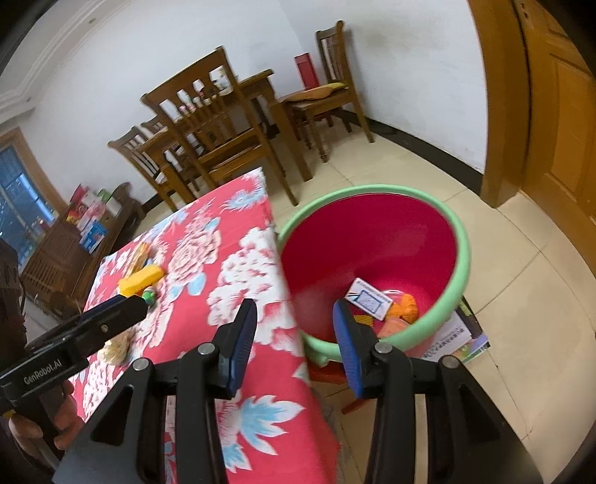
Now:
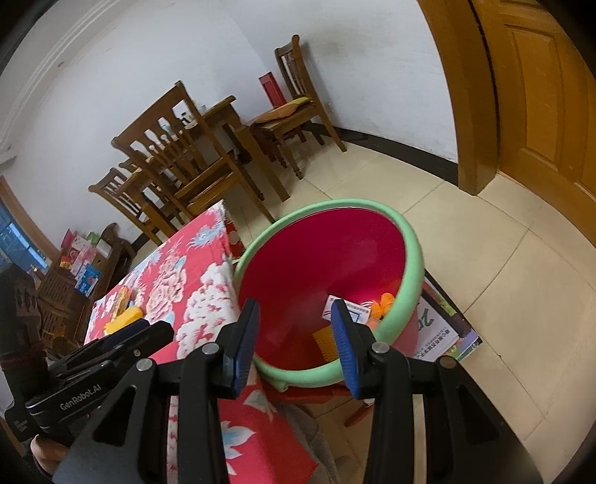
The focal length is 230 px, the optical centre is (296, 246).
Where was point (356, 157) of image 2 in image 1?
[382, 150]
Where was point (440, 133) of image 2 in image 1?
[471, 142]
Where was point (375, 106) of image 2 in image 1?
[410, 104]
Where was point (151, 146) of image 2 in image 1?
[182, 107]
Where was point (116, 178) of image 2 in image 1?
[137, 136]
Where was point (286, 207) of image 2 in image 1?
[309, 187]
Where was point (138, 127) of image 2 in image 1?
[171, 86]
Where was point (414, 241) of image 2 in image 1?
[464, 235]
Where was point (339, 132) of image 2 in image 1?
[369, 123]
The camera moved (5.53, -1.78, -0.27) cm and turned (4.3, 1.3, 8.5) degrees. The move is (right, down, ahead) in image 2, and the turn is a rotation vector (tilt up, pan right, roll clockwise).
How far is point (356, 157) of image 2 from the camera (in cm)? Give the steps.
Same point in image 1: (382, 150)
Lens distortion: too large to triangulate
Depth by eye ~ 144.4 cm
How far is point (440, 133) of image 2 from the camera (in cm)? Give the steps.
Same point in image 1: (471, 142)
Lens distortion: too large to triangulate
Depth by eye ~ 78.5 cm
